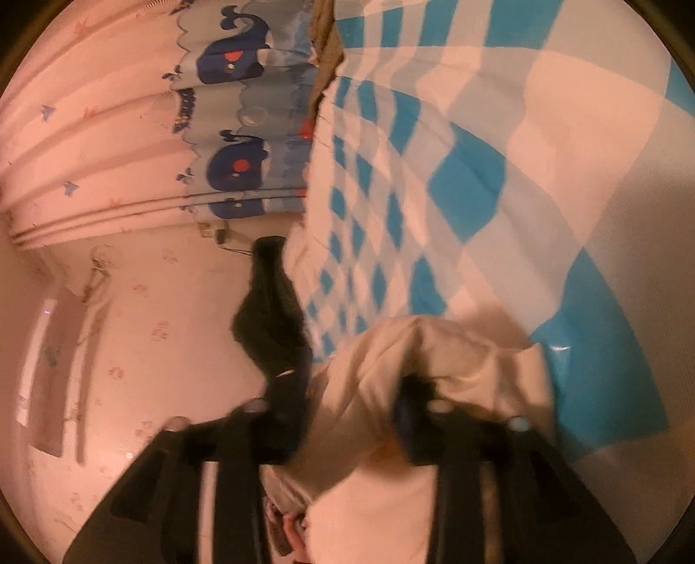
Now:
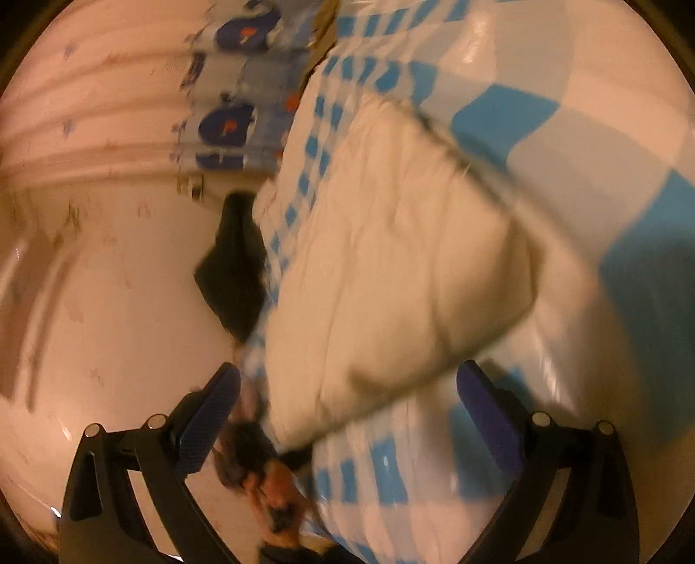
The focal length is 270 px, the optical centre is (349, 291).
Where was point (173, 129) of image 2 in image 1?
[178, 178]
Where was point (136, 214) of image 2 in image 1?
[163, 260]
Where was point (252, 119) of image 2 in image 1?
[265, 153]
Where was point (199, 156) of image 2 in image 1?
[213, 203]
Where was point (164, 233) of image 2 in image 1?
[195, 277]
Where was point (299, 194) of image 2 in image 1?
[332, 258]
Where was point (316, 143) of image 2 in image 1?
[343, 201]
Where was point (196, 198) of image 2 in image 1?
[221, 240]
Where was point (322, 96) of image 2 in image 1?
[339, 137]
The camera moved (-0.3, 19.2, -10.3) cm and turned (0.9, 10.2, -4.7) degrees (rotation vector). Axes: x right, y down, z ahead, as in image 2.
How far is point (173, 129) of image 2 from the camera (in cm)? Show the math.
Match in image 1: (178, 178)
Lens distortion: too large to triangulate
Estimated depth ≈ 74.8 cm
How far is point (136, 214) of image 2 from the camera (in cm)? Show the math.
Match in image 1: (163, 260)
Lens distortion: too large to triangulate
Estimated depth ≈ 113.7 cm
